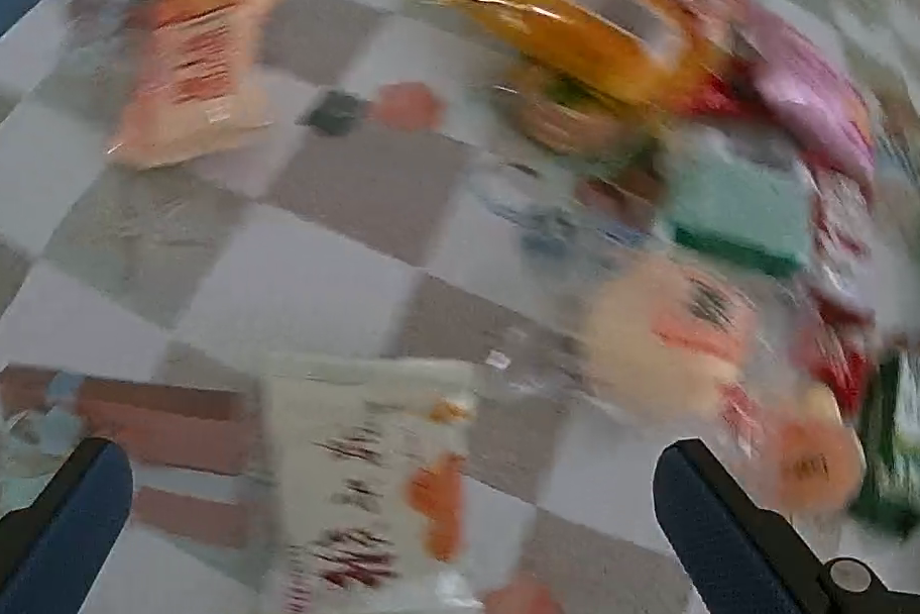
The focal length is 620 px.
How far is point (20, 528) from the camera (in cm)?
7.2
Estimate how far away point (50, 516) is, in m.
0.08
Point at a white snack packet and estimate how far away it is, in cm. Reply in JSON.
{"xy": [366, 439], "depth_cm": 17.1}
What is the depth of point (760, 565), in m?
0.07
